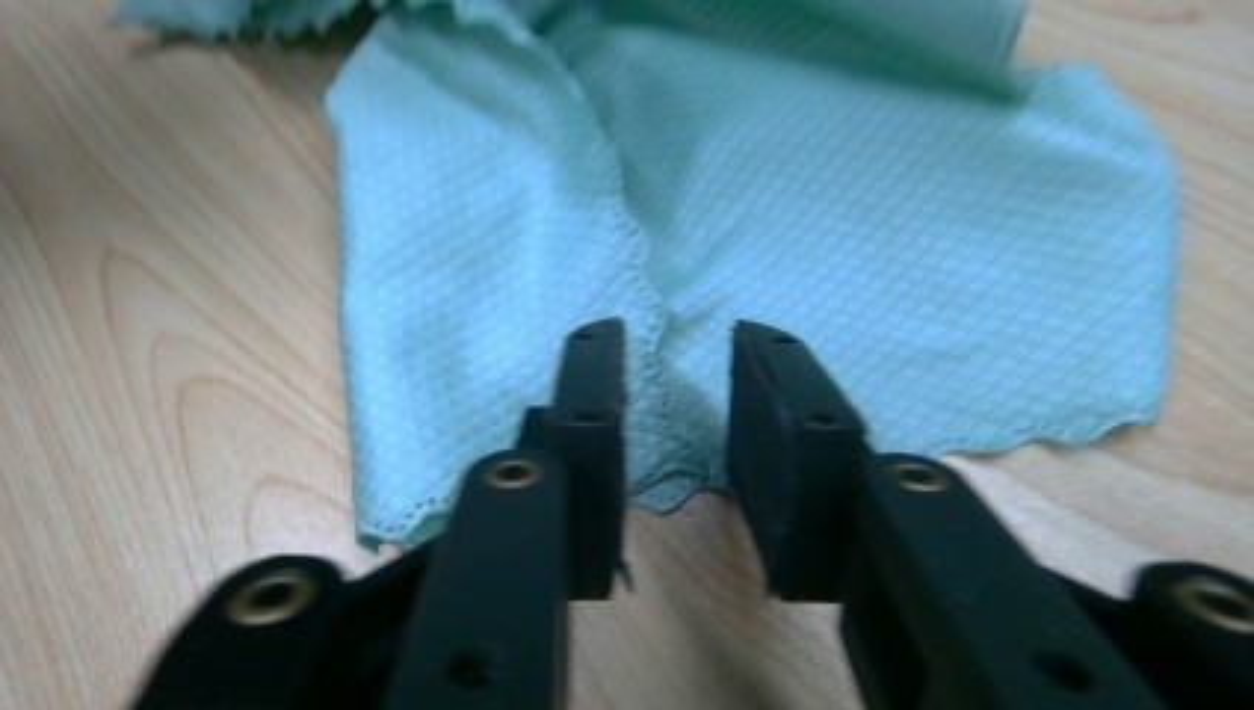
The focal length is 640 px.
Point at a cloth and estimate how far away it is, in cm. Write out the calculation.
Position in the image: (885, 223)
Edge pixels: (344, 279), (1178, 218)
Size in pixels = √((1178 - 344)² + (279 - 218)²) = 836 px
Physical size ≈ 14.8 cm
Distance from the camera = focal length × physical size / size in pixels = 640 × 14.8 / 836 = 11.3 cm
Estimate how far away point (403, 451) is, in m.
0.10
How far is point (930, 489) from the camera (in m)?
0.07
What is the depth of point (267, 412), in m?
0.12
